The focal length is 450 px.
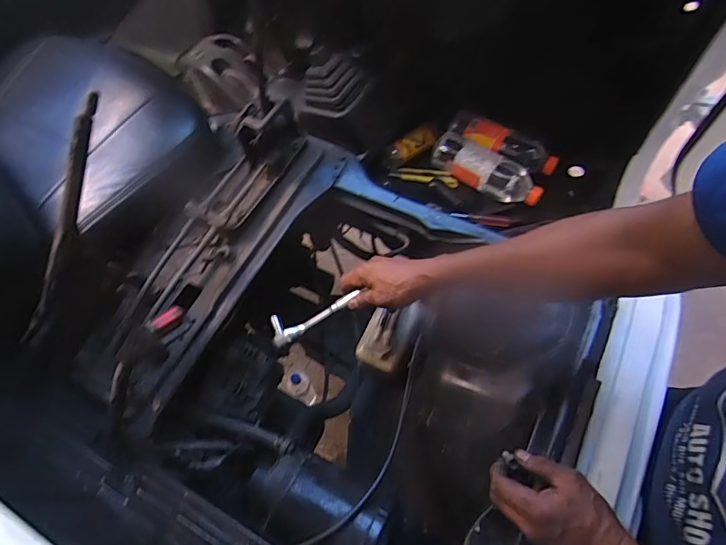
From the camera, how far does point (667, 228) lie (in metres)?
0.40

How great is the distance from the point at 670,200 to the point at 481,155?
1.905 feet

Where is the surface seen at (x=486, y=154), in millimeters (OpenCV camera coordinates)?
(262, -250, 949)

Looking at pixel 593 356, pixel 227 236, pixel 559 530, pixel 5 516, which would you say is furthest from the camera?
pixel 227 236

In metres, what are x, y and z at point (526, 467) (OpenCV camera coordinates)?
(0.179, 0.213, 0.490)

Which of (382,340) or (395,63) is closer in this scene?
(382,340)

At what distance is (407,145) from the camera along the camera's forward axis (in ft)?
3.28

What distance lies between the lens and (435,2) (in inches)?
31.94

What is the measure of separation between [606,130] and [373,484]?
2.988 feet

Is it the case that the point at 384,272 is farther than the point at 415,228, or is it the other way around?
the point at 415,228

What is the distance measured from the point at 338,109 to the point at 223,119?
21.6 centimetres

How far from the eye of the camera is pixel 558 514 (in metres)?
0.44

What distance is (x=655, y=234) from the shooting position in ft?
1.31

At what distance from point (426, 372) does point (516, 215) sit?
0.42 meters

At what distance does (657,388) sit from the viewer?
581 mm

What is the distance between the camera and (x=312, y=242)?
111.2 cm

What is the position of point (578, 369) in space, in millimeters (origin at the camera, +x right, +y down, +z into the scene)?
(280, 125, 579)

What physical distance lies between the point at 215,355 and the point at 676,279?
0.59m

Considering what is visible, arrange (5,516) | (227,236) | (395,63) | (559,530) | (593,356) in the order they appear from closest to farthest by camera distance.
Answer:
(5,516), (559,530), (593,356), (227,236), (395,63)

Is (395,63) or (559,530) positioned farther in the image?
(395,63)

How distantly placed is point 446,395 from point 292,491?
0.25 m

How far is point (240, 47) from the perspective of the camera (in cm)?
104.0

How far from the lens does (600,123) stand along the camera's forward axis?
1.00m
